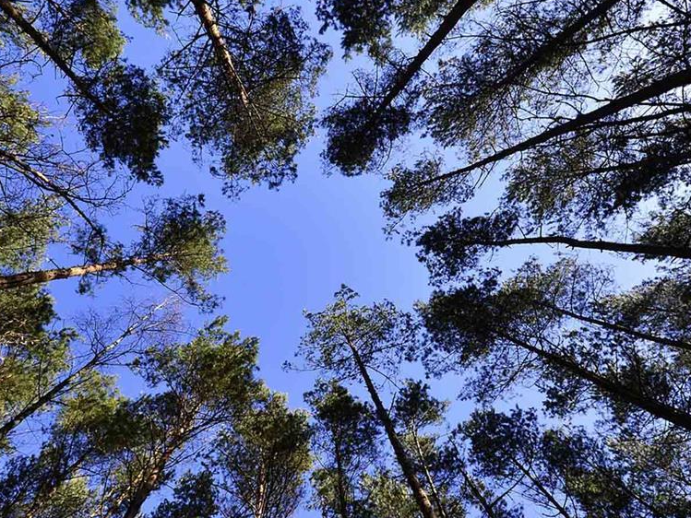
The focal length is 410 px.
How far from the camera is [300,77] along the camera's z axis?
9.10 metres

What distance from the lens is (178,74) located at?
25.9ft

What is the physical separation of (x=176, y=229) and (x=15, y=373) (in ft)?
16.7

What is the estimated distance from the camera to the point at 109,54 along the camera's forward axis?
7873mm

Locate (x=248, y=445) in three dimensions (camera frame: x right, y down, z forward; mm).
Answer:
(-2793, 5277, 11107)

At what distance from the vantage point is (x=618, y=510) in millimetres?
9709

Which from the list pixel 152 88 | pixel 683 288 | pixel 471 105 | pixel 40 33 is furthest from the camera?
pixel 683 288

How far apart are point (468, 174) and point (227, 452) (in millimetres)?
9870

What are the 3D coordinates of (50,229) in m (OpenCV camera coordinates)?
(-6.65, -0.67, 8.50)

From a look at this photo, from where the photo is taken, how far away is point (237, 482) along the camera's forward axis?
1060 centimetres

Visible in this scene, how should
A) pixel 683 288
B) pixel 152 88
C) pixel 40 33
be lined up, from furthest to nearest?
pixel 683 288 → pixel 152 88 → pixel 40 33

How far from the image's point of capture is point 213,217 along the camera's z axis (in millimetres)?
10456

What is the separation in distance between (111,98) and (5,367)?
22.1 ft

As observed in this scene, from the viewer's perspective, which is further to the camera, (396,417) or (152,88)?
(396,417)

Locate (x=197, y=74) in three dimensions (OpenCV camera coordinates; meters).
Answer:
(-3.02, -3.73, 8.03)

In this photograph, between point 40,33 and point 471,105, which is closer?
point 40,33

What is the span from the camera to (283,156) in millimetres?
9892

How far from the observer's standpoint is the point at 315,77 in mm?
9266

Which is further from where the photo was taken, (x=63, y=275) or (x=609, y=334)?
(x=609, y=334)

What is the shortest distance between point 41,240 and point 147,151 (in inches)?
142

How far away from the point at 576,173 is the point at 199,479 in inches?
465

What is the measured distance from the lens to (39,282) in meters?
7.01

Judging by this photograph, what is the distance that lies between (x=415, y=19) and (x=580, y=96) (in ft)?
11.9
